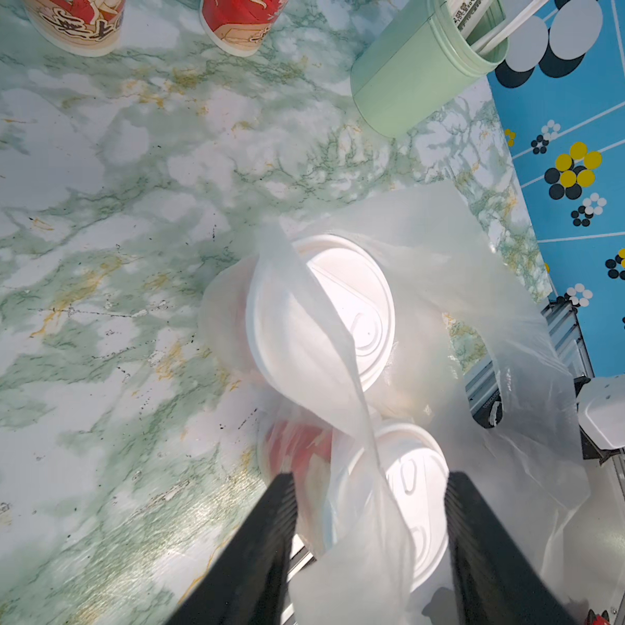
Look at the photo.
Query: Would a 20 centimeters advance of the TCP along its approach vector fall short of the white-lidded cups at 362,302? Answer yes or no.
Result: No
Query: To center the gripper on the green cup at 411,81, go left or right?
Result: Right
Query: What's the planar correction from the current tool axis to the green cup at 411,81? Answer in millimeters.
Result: Right: 54 millimeters; up: 110 millimeters
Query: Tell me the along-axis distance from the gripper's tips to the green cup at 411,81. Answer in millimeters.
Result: 398 millimeters
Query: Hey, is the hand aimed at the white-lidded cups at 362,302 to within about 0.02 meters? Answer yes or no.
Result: Yes
